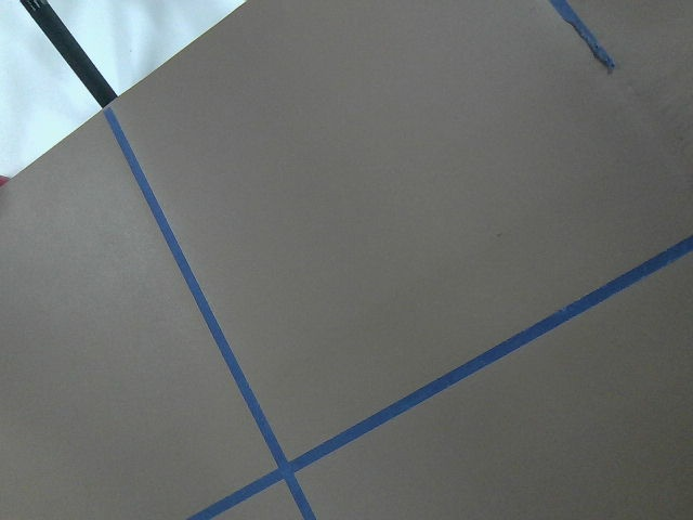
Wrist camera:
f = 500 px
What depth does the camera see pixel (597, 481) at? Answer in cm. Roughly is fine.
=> Around 38 cm.
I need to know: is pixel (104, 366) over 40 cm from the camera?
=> yes
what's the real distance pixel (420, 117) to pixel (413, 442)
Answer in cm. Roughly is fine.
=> Looks like 28 cm.
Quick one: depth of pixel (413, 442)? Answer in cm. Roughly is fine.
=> It's roughly 41 cm from the lens.
